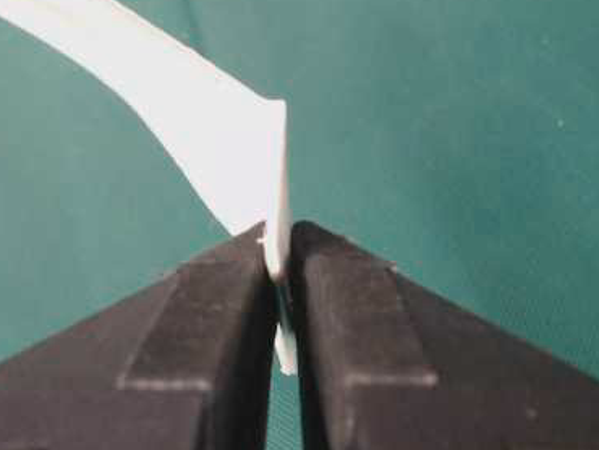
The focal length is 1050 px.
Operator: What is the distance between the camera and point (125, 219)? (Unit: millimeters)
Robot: 301mm
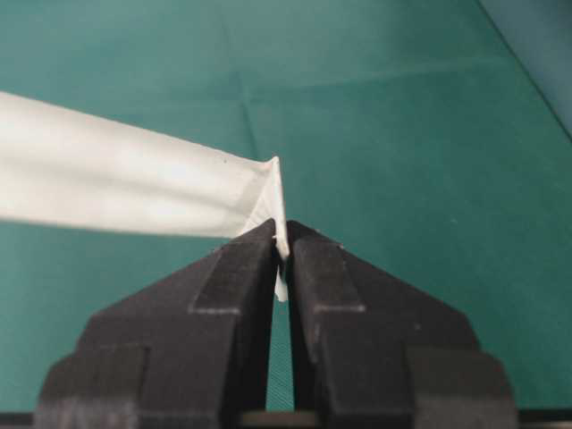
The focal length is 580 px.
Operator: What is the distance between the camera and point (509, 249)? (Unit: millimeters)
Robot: 322mm
